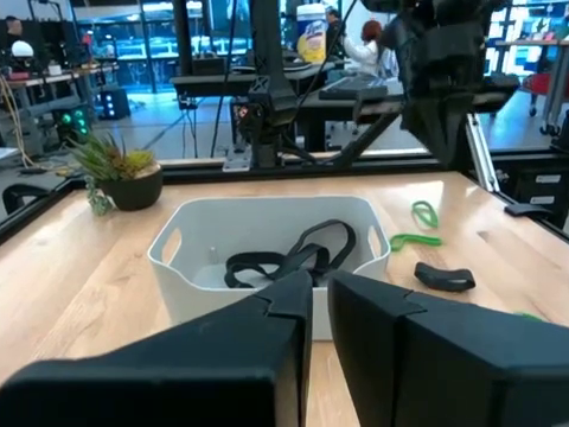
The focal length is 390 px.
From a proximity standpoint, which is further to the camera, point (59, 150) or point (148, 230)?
point (59, 150)

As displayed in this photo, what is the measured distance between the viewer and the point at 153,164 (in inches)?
23.95

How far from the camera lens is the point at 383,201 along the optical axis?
59.8cm

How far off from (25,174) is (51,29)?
150.4cm

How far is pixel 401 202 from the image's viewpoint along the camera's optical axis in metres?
0.60

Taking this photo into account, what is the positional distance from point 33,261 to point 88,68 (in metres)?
4.12

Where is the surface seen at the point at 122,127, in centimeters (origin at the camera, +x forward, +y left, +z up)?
(394.8, 167.7, 89.0)

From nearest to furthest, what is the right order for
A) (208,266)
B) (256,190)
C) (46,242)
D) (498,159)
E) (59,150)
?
(208,266)
(46,242)
(256,190)
(498,159)
(59,150)

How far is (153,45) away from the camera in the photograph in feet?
13.32

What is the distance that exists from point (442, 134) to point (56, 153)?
13.678 feet

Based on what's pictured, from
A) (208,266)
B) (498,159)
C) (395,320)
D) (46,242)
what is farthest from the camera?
(498,159)

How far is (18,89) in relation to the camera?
3487 mm

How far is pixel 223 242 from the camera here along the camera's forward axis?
1.402 ft

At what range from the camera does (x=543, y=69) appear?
393.0 centimetres

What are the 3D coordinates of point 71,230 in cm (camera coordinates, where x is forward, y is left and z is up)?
(53.8, 30.3, -2.5)

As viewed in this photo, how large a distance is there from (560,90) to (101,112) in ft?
15.28

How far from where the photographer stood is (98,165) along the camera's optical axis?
21.80 inches

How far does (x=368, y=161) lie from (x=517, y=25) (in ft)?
13.72

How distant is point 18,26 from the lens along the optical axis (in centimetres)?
345.8

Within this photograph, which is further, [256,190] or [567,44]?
[567,44]

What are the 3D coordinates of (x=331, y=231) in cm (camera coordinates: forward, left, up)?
(41.5, -5.0, -2.0)

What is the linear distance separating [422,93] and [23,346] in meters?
0.47

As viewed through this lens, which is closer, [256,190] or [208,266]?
[208,266]
